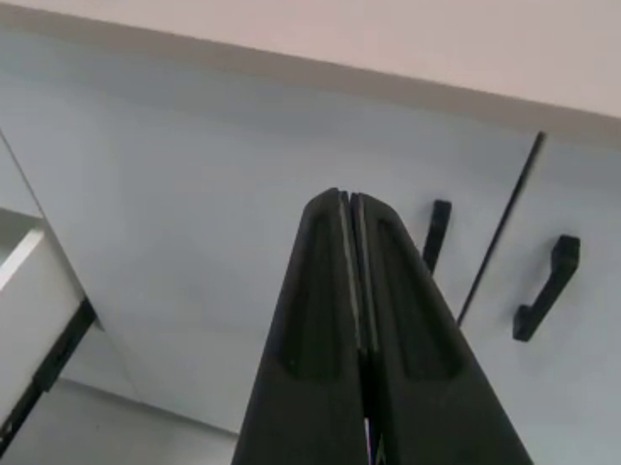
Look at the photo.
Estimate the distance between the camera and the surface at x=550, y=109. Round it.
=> roughly 0.30 m
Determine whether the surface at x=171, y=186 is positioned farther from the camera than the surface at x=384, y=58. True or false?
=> true
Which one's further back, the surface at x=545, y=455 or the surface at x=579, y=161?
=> the surface at x=545, y=455
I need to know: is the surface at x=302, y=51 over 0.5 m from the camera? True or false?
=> false
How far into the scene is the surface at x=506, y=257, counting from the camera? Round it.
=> roughly 0.41 m
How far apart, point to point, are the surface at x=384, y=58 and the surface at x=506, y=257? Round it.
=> roughly 0.18 m
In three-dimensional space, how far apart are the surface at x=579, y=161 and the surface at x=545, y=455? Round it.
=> roughly 0.45 m
